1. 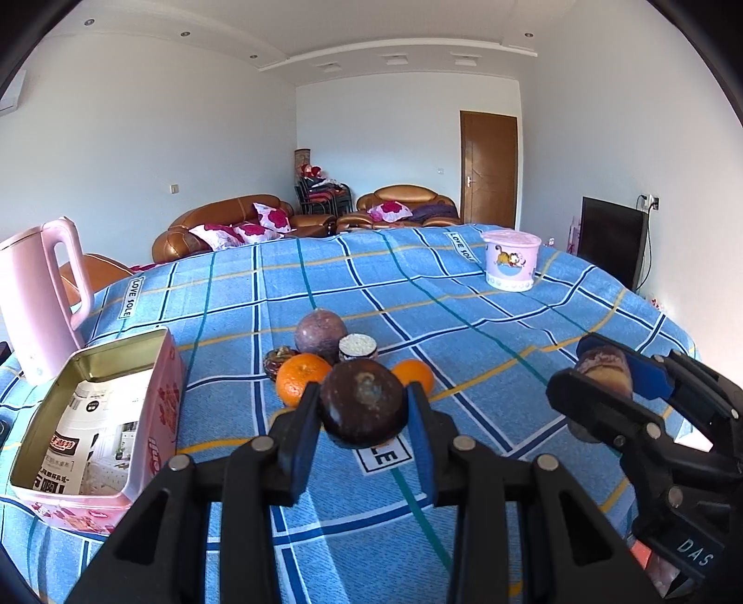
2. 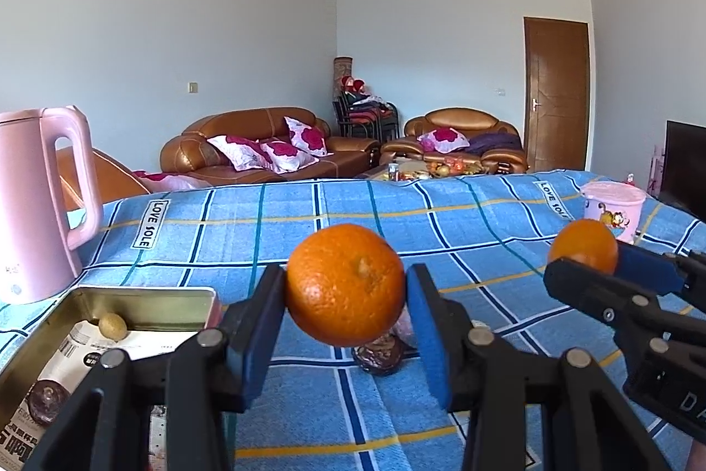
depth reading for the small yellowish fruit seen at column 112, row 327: 217 mm
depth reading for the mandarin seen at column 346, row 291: 105 mm
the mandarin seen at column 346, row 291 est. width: 41 mm
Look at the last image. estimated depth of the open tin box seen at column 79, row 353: 191 mm
